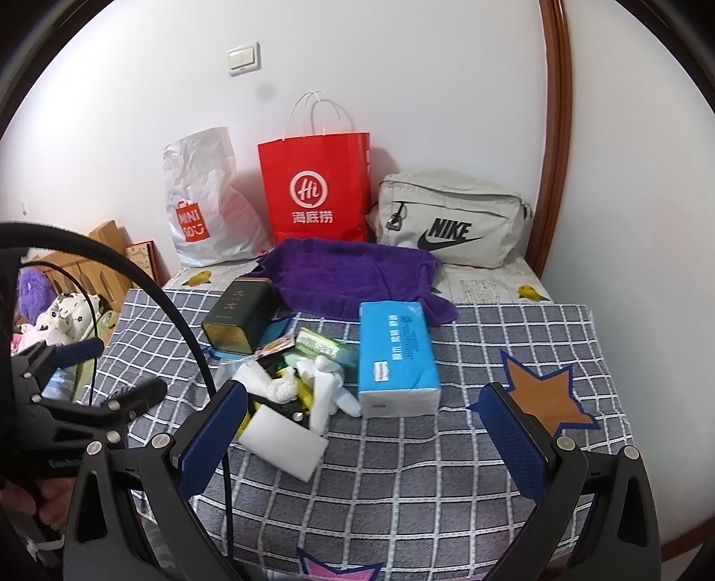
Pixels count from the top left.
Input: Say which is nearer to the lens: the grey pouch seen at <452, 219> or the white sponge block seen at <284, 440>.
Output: It looks like the white sponge block is nearer.
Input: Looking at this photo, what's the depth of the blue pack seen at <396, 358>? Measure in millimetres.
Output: It's about 300 millimetres away.
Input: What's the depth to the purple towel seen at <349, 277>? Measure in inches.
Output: It's roughly 21.0 inches from the lens.
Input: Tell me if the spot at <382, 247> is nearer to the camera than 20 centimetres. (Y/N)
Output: N
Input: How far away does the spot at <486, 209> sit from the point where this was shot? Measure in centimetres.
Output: About 52.9 centimetres from the camera.
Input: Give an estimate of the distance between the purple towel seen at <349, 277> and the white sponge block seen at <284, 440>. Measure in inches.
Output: Roughly 13.8 inches in a straight line.
